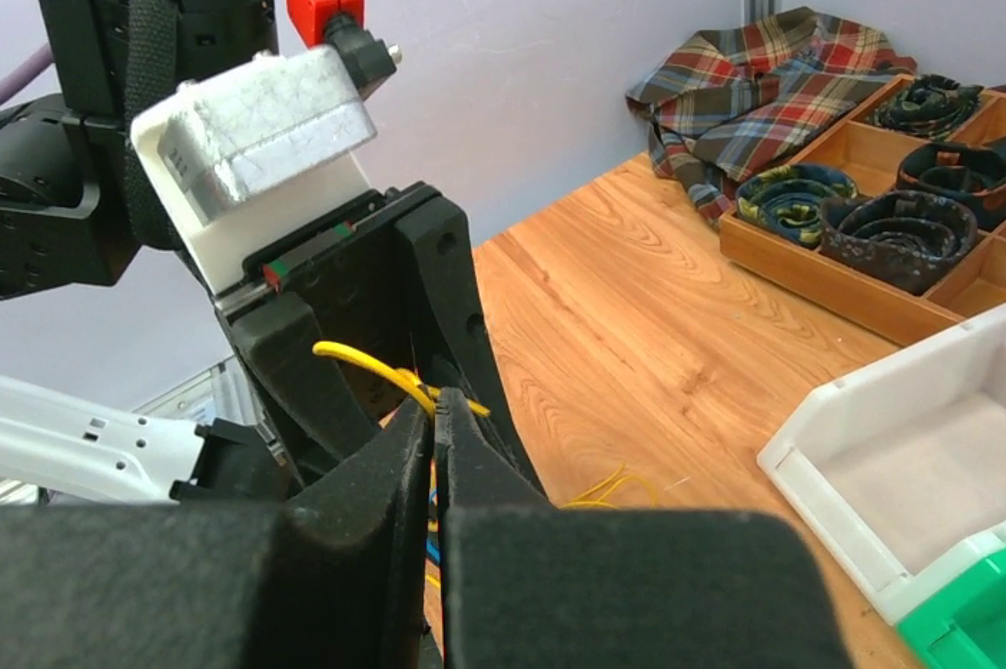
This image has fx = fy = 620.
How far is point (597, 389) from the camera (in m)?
0.544
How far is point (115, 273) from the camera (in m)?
0.246
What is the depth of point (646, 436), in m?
0.497
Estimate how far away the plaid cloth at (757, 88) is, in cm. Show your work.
Real size ~ 26.3 cm
Endpoints: (654, 167), (846, 20)
Apparent size = sqrt((846 - 654)**2 + (167 - 20)**2) = 242 px
Depth = focal length * real size / apparent size = 620 * 26.3 / 242 = 67.4 cm
